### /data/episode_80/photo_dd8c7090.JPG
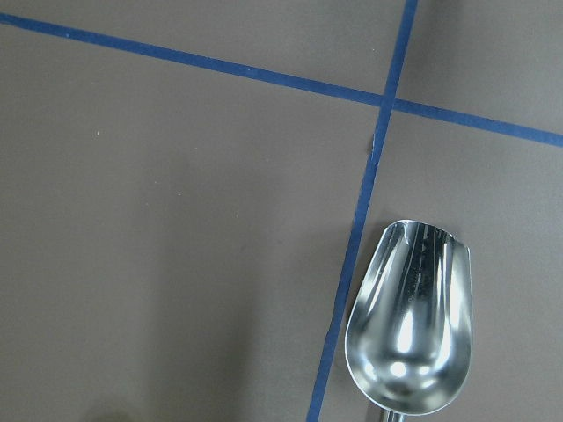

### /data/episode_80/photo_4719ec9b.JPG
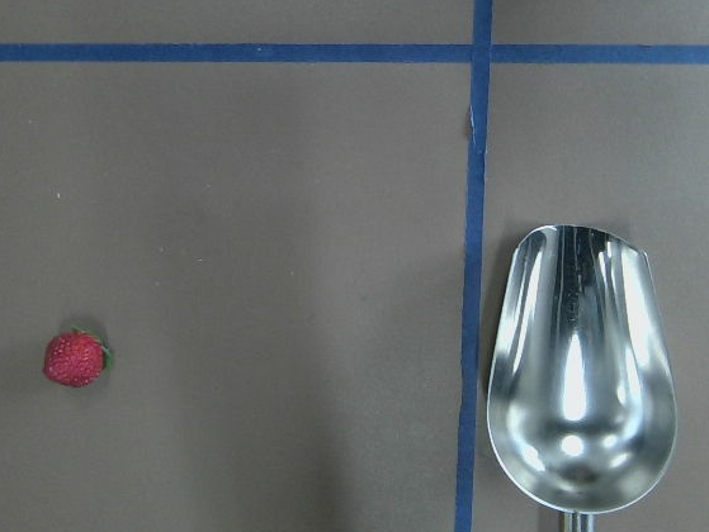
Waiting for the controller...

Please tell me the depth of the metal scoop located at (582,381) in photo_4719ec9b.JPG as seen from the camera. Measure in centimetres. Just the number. 32.4
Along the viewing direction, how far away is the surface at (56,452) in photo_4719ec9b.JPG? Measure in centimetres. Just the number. 36.1
